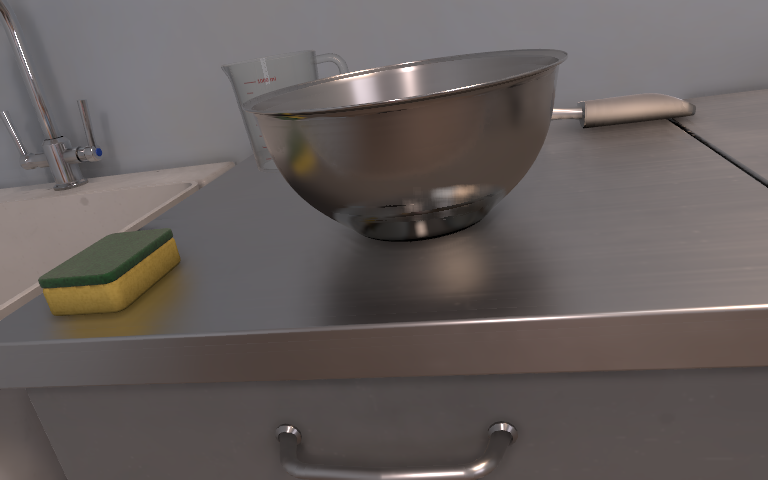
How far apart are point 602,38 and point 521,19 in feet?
0.377

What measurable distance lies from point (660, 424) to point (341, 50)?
0.676 meters

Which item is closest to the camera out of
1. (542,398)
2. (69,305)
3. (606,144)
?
(542,398)

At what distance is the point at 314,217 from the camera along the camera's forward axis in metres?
0.562

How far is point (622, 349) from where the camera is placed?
32.4cm

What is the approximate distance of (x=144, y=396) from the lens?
44.2 centimetres

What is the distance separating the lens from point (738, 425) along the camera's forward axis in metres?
0.364

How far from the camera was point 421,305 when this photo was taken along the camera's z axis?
1.181ft

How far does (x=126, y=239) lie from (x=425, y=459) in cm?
30.4

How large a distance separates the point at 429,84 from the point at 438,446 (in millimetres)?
351

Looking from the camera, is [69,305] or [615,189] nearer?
[69,305]

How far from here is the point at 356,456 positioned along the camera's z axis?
16.91 inches

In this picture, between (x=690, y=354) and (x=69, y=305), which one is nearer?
(x=690, y=354)

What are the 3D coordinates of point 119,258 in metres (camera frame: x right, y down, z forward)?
(-0.204, 0.014, 0.438)

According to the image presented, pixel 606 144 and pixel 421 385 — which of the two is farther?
pixel 606 144

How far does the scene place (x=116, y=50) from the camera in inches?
36.01

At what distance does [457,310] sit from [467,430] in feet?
0.356

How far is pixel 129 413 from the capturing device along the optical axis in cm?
45.2

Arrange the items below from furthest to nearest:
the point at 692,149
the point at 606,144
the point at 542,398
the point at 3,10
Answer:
1. the point at 3,10
2. the point at 606,144
3. the point at 692,149
4. the point at 542,398

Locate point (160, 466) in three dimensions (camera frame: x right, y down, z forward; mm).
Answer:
(-185, 188, 470)

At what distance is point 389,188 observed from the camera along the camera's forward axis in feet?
1.266

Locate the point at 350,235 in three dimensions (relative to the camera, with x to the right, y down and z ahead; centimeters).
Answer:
(-2.9, -0.4, 49.8)

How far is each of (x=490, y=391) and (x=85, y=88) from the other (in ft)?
2.880
